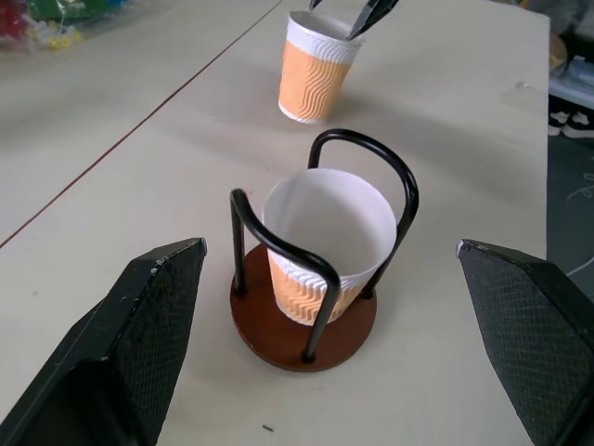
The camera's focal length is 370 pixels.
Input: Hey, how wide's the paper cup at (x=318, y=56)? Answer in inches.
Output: 2.2 inches
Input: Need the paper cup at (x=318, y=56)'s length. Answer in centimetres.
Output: 9.4 centimetres
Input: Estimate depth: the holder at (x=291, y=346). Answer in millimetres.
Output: 236 millimetres
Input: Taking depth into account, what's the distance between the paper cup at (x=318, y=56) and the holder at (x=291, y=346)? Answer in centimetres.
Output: 23.6 centimetres
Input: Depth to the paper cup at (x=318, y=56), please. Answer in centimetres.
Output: 31.2 centimetres
